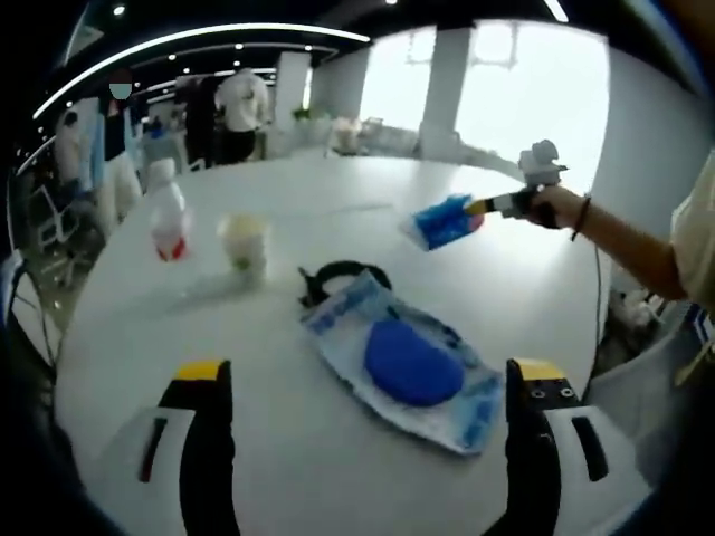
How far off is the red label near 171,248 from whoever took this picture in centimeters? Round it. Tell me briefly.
Estimated at 20 centimeters.
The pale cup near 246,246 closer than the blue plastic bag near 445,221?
Yes.
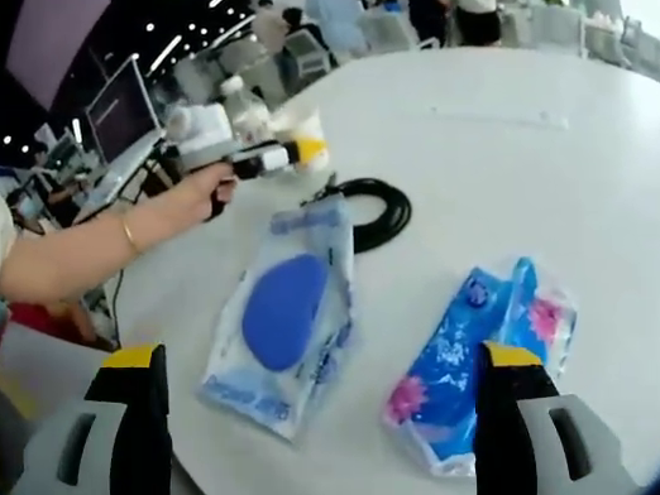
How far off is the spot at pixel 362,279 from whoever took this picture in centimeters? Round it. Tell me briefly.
Estimated at 23 centimeters.
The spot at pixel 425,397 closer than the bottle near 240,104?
Yes.
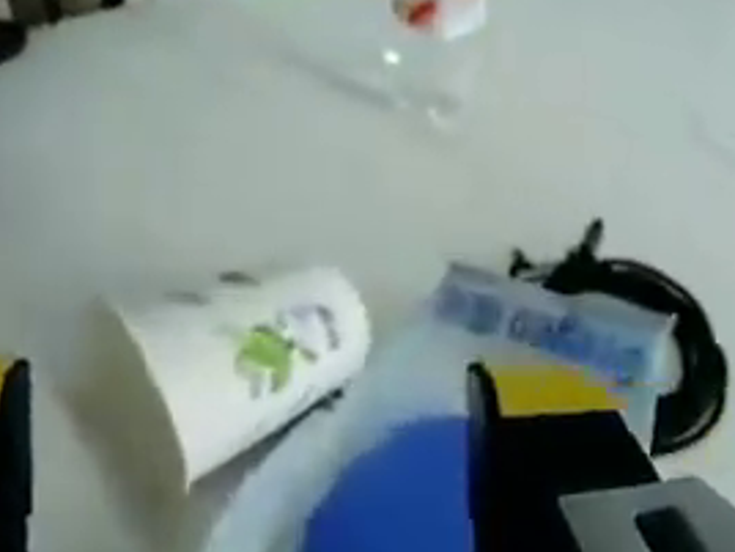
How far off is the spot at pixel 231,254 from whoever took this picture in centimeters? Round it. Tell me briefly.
Estimated at 27 centimeters.
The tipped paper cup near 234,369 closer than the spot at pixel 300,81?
Yes.
